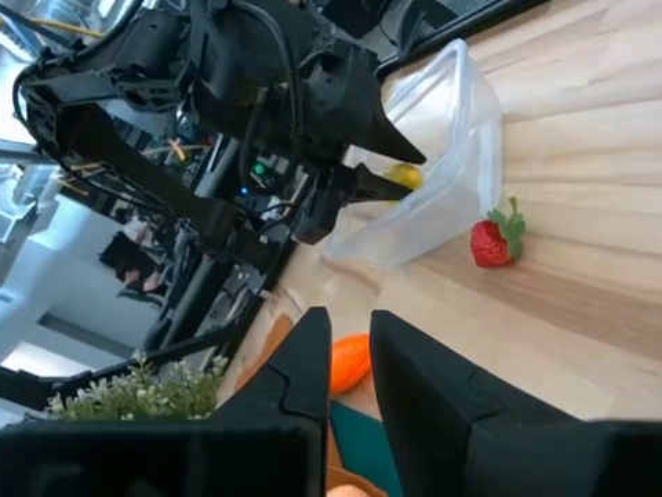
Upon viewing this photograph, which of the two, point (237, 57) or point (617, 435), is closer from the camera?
point (617, 435)

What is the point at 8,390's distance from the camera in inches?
25.32

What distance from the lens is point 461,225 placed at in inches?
14.04

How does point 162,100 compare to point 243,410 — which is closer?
point 243,410

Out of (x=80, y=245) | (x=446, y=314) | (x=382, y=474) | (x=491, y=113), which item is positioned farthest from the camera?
(x=80, y=245)

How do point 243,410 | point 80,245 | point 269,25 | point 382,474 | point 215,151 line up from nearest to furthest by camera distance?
point 243,410
point 269,25
point 382,474
point 215,151
point 80,245

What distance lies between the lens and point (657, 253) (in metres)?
0.230

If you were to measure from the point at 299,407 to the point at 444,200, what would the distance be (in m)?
0.275

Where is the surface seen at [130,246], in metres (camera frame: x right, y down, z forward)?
(-1.817, -0.019, 3.916)

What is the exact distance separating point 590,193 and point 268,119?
0.223 m

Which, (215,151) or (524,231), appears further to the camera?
(215,151)

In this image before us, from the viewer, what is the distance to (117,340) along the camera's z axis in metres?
4.242

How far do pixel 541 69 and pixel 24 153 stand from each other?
165.39 inches

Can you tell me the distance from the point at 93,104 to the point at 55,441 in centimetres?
60.2

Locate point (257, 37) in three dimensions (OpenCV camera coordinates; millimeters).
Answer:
(-49, -138, 291)

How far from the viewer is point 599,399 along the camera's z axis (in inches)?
8.60

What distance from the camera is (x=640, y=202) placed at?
251mm

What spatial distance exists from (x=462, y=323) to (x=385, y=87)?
521 mm

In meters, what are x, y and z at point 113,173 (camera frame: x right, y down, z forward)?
(-0.294, -0.102, 0.585)

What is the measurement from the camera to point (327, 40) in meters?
0.319

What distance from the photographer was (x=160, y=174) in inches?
24.50

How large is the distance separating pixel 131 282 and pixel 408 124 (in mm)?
4087

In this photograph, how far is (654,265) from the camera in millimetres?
228
